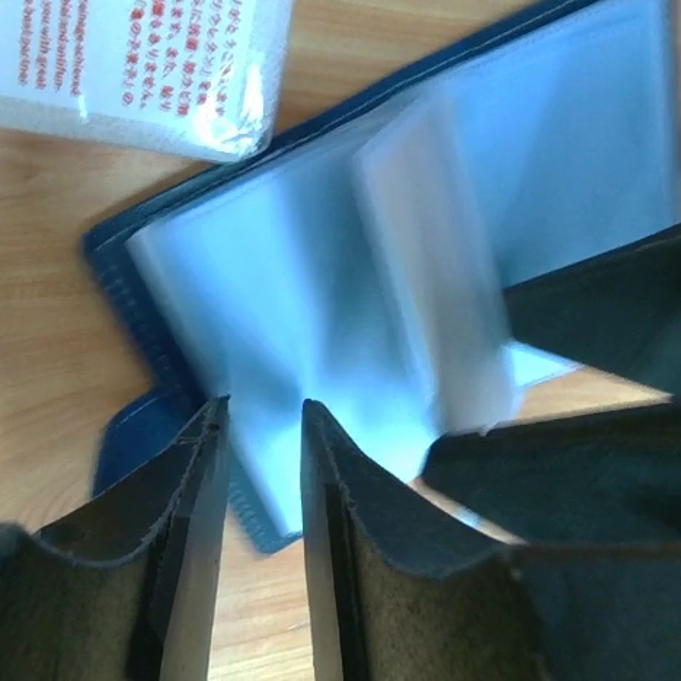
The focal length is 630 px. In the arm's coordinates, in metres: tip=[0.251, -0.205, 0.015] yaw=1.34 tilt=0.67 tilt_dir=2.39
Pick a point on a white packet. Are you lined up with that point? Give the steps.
White packet: pixel (3, 56)
Spot straight below the gripper: (253, 402)
Error right in the image: about -0.049 m
Error up in the image: about 0.074 m
Image right, in the arm's axes = (cos(yaw), sin(yaw)) = (cos(1.34), sin(1.34)) = (0.229, 0.973)
Image up, in the arm's axes = (-sin(yaw), cos(yaw)) = (-0.973, 0.229)
Move = error right * image right + error up * image up = -0.049 * (0.229, 0.973) + 0.074 * (-0.973, 0.229) = (-0.083, -0.031) m
New position = tip + move = (0.251, -0.205) + (-0.083, -0.031) = (0.168, -0.236) m
Distance to move = sqrt((-0.083)^2 + (-0.031)^2) = 0.089 m
Lined up (within 0.02 m)? 0.089 >= 0.02, so no
